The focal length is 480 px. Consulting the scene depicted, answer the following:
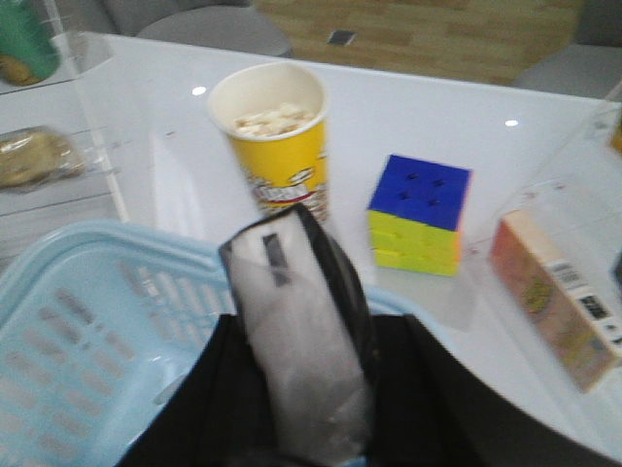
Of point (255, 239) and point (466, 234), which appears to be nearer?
point (255, 239)

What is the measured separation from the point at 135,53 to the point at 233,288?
887mm

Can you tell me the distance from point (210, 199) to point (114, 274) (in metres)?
0.25

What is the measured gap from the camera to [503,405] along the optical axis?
3.13 inches

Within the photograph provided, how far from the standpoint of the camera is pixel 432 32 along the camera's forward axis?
2203 millimetres

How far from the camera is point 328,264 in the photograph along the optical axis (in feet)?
0.33

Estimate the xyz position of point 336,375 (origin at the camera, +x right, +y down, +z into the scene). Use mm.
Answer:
(6, 29, 93)

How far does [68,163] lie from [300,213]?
0.42m

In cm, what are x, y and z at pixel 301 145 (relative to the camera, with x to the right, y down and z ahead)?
(-0.6, -7.2, 44.9)

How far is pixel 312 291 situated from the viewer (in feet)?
0.32

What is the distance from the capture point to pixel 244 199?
2.055 ft

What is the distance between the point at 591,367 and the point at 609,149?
7.36 inches

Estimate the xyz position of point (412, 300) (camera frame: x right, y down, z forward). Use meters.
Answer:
(0.111, 0.083, 0.510)

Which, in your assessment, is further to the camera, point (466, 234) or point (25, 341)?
point (466, 234)

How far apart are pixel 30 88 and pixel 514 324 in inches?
33.03

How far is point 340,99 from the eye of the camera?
739 millimetres

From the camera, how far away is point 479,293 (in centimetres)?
50.8

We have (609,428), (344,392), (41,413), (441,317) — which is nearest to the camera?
(344,392)

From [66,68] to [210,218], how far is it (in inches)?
18.73

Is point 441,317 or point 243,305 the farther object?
point 441,317

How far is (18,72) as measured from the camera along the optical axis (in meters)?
0.85

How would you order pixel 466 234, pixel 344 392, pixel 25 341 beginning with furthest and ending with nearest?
pixel 466 234 → pixel 25 341 → pixel 344 392

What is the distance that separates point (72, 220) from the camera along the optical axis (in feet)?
2.04
